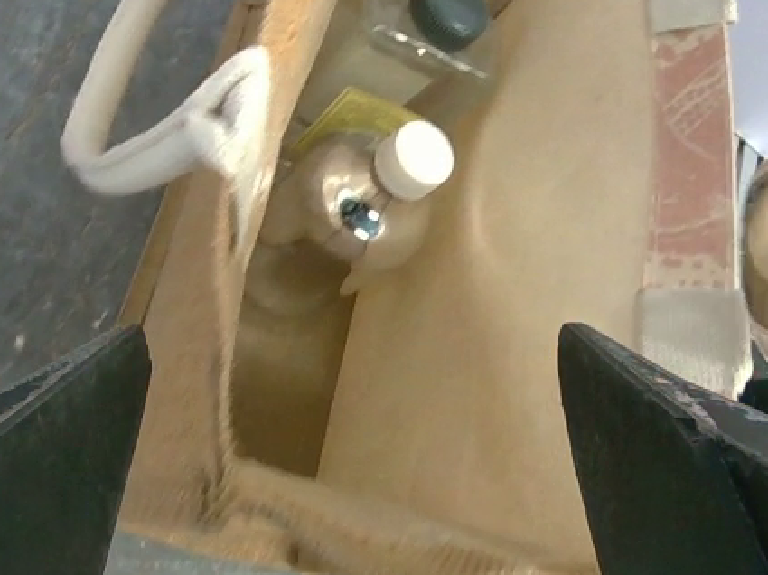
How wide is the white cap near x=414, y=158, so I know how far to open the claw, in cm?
3.4 centimetres.
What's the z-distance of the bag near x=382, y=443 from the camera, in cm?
34.9 centimetres.
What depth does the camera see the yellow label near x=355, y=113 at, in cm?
36.3 centimetres.
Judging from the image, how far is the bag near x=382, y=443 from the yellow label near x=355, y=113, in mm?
167 millimetres.
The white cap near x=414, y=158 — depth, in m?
0.296 metres.
